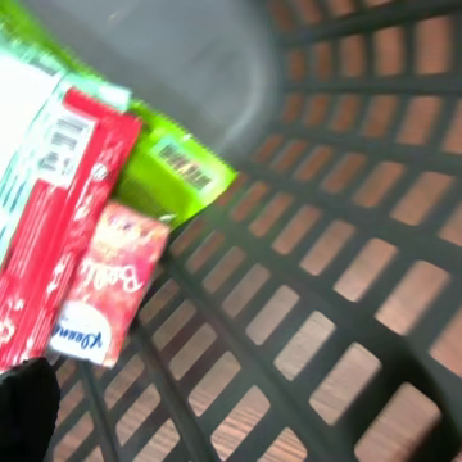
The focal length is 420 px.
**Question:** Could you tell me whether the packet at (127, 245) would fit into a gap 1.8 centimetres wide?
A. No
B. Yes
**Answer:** A.

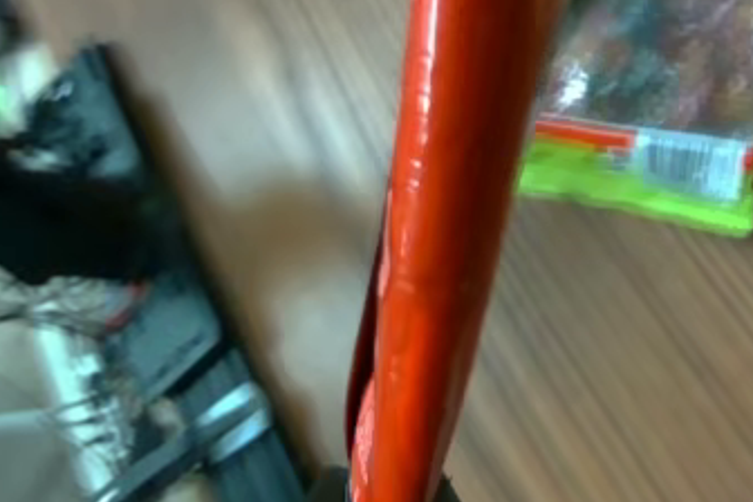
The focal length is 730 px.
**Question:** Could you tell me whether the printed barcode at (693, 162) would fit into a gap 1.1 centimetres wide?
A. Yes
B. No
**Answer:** B.

